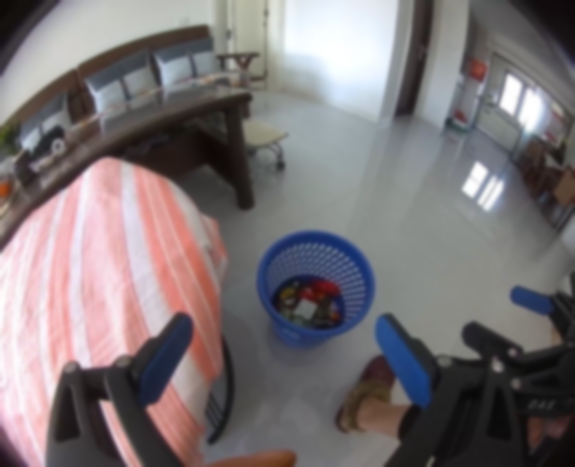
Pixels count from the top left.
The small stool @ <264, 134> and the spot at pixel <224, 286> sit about 70 cm from each other.
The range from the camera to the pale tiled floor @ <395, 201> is 102 cm.
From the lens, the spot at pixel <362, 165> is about 121 cm away.
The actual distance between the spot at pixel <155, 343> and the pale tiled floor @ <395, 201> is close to 118 cm.
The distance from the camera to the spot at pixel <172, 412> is 12 cm.
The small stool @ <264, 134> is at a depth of 93 cm.
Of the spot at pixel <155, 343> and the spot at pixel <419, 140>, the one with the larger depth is the spot at pixel <419, 140>.
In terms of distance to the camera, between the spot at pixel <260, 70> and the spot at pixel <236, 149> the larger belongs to the spot at pixel <260, 70>.
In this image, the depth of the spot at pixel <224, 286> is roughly 70 cm.
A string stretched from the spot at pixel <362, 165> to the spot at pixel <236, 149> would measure 84 cm.
